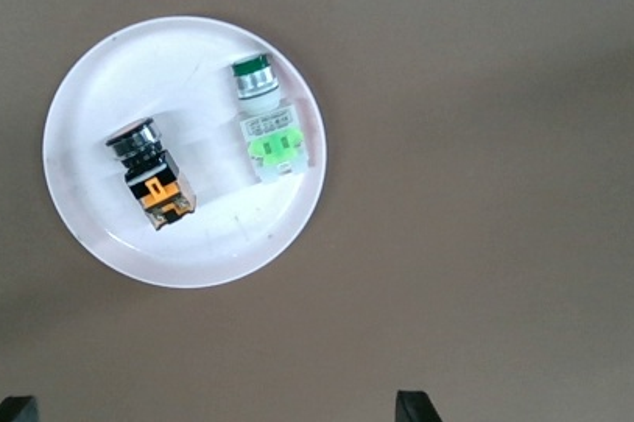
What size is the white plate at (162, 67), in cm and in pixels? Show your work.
True size ≈ 18.7 cm
Edges: (44, 152), (326, 152)
Size in pixels = 326 - 44 = 282 px
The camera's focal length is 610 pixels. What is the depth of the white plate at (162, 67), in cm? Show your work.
Distance from the camera = focal length × true size / size in pixels = 610 × 18.7 / 282 = 40.5 cm
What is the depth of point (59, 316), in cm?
43.9
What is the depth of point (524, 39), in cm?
41.0
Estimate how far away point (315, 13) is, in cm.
39.3
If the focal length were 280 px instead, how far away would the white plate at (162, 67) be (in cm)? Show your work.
Distance from the camera = focal length × true size / size in pixels = 280 × 18.7 / 282 = 18.6 cm
